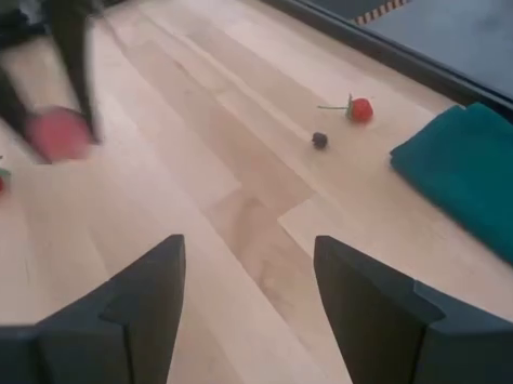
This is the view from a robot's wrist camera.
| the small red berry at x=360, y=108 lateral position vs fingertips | Right 12.9 cm. |
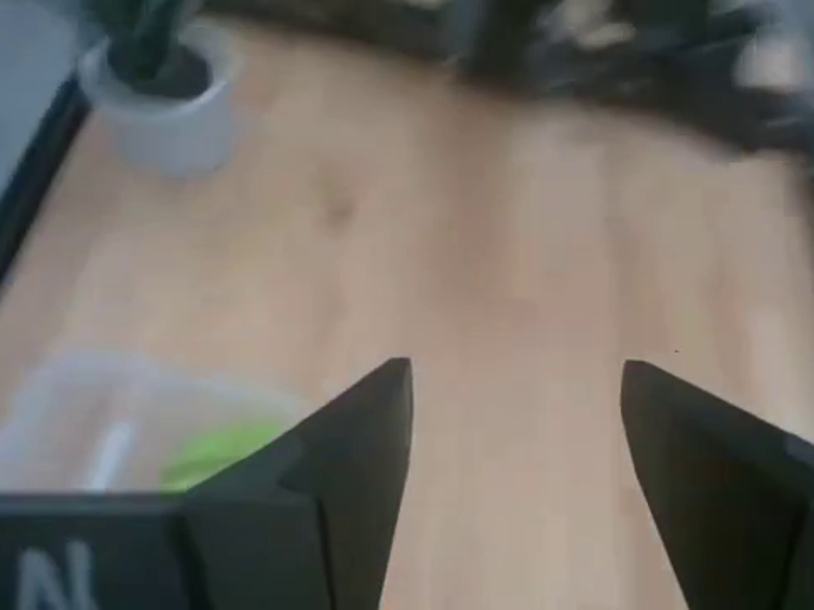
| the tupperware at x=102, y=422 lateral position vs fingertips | Left 24.2 cm. |
